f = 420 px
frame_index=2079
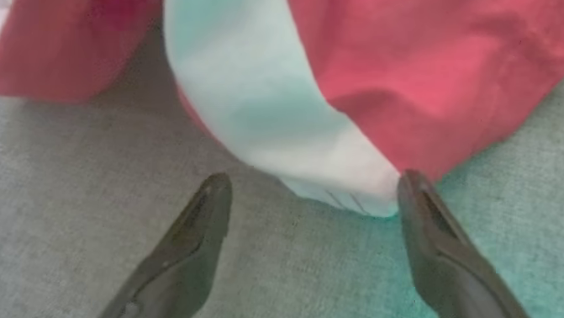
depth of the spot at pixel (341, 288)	11.2 centimetres.
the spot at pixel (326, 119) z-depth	10.3 centimetres.
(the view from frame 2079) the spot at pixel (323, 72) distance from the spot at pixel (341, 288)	5.9 centimetres.
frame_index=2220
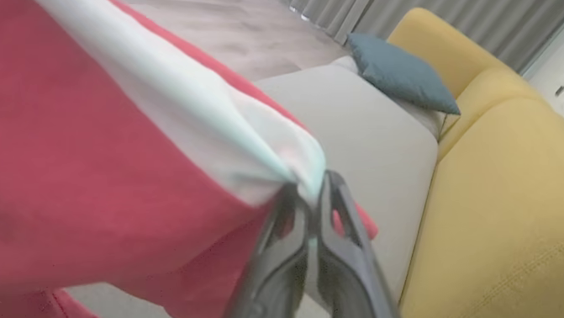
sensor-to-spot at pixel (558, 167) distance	66.1 centimetres.
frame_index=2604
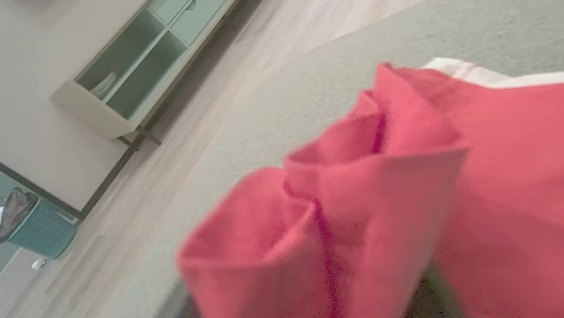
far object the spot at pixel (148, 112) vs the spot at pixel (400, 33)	The spot at pixel (148, 112).
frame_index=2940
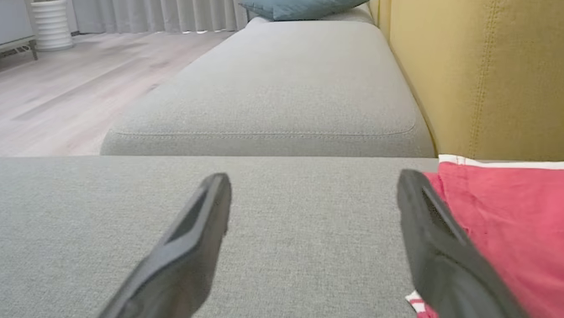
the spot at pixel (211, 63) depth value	97.7 centimetres.
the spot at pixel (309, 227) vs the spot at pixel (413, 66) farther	The spot at pixel (413, 66).
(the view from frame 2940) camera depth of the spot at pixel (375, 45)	117.4 centimetres.
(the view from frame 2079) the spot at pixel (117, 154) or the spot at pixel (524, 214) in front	The spot at pixel (524, 214).
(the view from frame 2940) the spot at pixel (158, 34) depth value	380.3 centimetres.
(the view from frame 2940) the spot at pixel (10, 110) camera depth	197.7 centimetres.
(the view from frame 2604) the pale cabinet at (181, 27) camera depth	227.3 centimetres.
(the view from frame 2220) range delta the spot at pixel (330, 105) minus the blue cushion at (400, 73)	-53.9 centimetres.
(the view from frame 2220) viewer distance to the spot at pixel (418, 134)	147.0 centimetres.
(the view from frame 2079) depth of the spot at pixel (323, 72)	11.0 centimetres.
